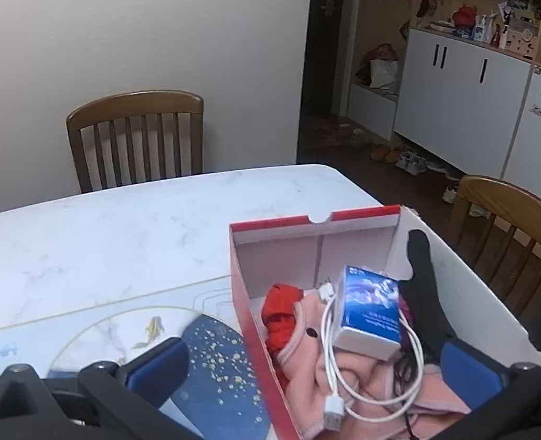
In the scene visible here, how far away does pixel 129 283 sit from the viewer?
0.467 m

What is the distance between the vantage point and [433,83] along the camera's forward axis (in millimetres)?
2236

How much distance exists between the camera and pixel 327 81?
3154 mm

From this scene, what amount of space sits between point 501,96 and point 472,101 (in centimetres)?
21.7

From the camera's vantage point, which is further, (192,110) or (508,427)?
(192,110)

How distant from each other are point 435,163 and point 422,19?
3.370ft

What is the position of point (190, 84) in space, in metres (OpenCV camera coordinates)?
(-0.279, -0.457, 1.258)

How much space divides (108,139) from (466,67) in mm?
1920

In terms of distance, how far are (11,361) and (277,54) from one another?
1.261 metres

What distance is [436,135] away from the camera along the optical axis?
231.3cm

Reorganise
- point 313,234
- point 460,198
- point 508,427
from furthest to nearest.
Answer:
point 460,198 > point 313,234 > point 508,427

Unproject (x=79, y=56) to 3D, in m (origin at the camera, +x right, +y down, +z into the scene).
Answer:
(-0.610, -0.516, 1.052)

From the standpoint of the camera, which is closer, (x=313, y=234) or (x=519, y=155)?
(x=313, y=234)

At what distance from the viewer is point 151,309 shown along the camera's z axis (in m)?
0.433

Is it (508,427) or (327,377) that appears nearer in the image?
(508,427)

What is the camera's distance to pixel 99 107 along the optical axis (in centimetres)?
109.2

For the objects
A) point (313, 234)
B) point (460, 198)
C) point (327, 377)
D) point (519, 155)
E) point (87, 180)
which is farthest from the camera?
point (519, 155)

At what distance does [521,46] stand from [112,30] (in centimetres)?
202.9

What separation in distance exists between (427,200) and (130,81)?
5.899 feet

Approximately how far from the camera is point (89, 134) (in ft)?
3.784

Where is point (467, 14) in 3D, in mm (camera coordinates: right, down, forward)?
(1262, -1423, 2135)

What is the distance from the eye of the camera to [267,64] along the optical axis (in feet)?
4.345

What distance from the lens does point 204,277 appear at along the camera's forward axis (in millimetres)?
482
